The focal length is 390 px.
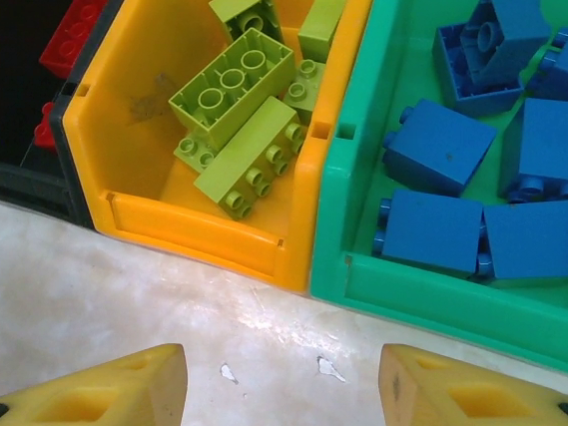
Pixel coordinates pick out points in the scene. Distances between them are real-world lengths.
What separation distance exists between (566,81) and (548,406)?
0.589 ft

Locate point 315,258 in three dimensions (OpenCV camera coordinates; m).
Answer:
(0.013, 0.019, 0.161)

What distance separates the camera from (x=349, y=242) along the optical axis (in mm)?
174

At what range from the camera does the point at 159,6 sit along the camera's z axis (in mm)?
203

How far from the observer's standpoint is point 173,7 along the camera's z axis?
0.213 metres

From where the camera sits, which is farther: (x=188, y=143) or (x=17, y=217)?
(x=17, y=217)

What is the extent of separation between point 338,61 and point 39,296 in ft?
0.740

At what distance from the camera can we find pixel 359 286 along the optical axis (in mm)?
162

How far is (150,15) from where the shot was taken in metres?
0.198

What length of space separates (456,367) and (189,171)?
0.199 metres

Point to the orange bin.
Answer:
(201, 236)

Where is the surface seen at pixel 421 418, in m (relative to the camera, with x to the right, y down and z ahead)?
(0.024, 0.036, 0.068)

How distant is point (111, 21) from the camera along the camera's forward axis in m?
0.192

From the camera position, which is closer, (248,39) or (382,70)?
(382,70)

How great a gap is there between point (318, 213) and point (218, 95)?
0.310ft

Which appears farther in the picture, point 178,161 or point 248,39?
point 178,161

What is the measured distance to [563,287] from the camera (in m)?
0.174

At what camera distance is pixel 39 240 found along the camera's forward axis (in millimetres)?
256
